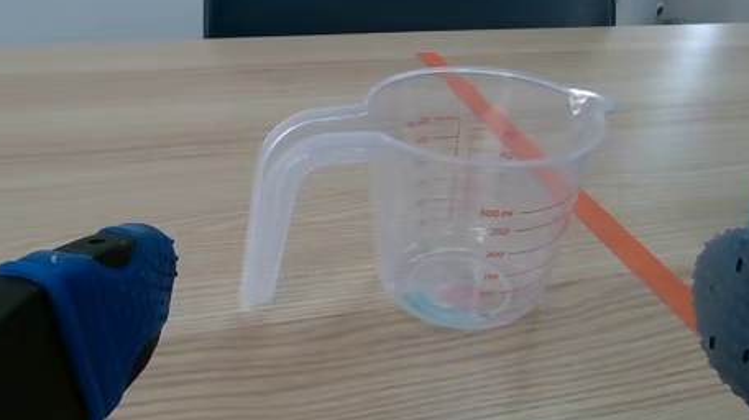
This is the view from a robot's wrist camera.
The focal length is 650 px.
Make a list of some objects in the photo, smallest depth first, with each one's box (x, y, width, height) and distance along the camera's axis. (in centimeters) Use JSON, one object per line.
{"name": "clear plastic measuring cup", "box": [241, 67, 367, 263], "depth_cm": 20.6}
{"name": "orange tape strip", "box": [419, 51, 277, 280], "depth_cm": 30.2}

